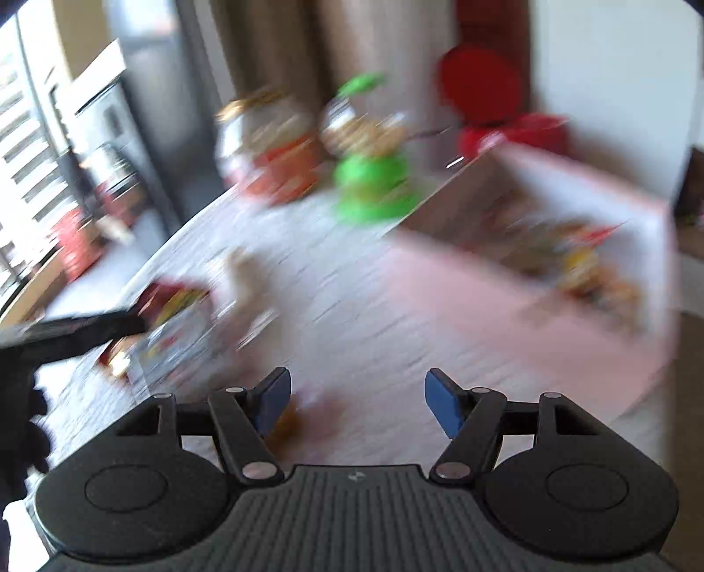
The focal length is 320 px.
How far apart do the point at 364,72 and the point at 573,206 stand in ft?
1.845

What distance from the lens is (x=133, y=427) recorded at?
0.208ft

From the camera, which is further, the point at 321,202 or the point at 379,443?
the point at 321,202

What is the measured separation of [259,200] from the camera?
38.4 cm

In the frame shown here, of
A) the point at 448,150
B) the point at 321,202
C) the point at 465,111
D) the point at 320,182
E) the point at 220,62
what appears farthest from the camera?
the point at 448,150

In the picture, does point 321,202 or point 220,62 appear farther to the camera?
point 220,62

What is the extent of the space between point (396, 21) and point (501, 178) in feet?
1.599

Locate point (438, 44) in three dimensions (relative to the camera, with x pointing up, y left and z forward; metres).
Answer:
(0.553, -0.178, 0.547)

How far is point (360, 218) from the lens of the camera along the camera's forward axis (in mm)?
341

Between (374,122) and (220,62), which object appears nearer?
(374,122)

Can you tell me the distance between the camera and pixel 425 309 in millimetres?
242

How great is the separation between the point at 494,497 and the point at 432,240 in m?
0.218

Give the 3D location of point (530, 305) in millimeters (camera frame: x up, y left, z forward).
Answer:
(-5, -98, 168)

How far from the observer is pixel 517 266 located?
0.246 meters

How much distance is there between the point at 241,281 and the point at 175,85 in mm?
616

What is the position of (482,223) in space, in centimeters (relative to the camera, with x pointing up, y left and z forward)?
(6.8, -11.6, 28.2)

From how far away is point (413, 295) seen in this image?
0.783 ft

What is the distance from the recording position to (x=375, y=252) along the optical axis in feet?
0.985

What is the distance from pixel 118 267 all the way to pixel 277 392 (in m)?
1.920

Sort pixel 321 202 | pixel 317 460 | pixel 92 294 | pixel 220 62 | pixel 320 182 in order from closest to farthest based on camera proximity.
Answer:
1. pixel 317 460
2. pixel 321 202
3. pixel 320 182
4. pixel 220 62
5. pixel 92 294

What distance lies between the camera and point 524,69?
26.66 inches

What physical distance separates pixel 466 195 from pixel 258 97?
25.8 cm

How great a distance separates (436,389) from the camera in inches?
4.76
